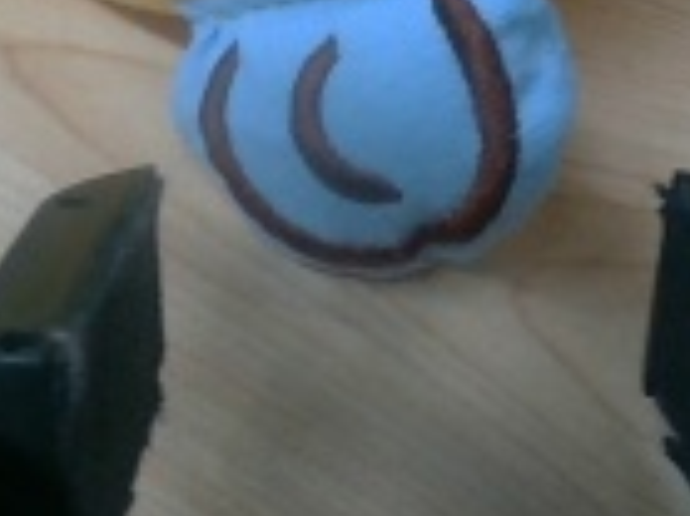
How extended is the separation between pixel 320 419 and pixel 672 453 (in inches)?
1.47

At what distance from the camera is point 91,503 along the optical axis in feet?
0.24

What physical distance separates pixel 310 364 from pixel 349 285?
0.01 metres

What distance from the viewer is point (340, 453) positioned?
0.391 ft

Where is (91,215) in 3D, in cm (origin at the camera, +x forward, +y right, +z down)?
(8.9, -2.1, -0.4)

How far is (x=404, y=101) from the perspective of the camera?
10.4 cm

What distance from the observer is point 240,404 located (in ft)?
0.40

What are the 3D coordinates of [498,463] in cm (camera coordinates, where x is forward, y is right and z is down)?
(11.7, 1.6, 2.2)

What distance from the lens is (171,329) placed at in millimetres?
127

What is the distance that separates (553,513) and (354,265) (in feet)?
0.11

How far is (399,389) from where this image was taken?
122 millimetres

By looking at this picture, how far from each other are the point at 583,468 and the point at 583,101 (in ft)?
0.15

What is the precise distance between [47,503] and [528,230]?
2.91 inches

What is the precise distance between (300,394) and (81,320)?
0.05m

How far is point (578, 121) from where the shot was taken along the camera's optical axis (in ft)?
0.45

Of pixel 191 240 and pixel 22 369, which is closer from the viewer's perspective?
pixel 22 369

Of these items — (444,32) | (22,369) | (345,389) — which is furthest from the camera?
(345,389)

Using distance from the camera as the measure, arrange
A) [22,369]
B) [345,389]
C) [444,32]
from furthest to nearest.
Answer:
[345,389]
[444,32]
[22,369]

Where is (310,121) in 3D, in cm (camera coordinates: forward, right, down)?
(11.0, -0.4, -1.4)

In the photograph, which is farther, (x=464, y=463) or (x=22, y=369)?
(x=464, y=463)

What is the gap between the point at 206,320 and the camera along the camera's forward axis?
12.7 centimetres

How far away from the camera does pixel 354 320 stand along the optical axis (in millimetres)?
126
